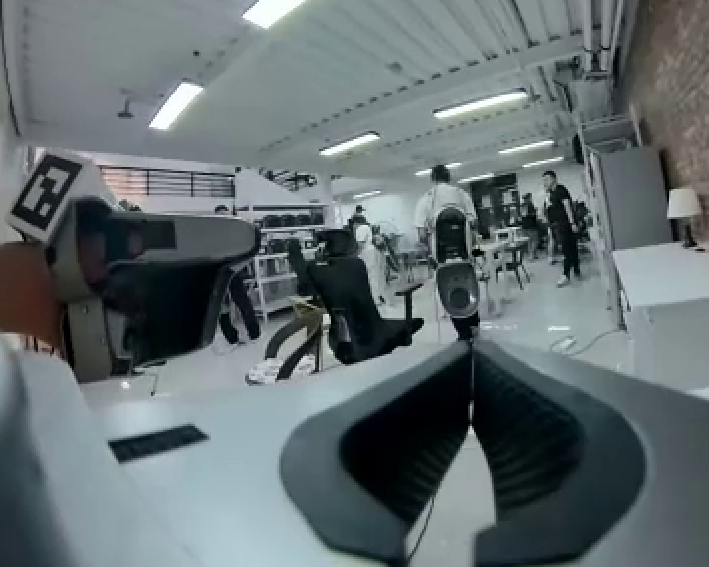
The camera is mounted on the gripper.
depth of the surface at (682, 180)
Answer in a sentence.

It's roughly 1.10 m from the lens.

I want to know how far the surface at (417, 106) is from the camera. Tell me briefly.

Looks like 3.35 m.

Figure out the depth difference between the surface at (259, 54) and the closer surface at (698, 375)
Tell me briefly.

1.82 m, approximately.

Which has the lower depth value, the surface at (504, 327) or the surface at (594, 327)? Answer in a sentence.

The surface at (594, 327) sits closer.

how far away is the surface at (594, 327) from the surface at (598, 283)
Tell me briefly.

Just about 1.33 m.

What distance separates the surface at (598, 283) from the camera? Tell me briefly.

Maybe 2.90 m.

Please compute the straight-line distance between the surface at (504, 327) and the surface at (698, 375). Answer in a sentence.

It comes to 2.12 m.

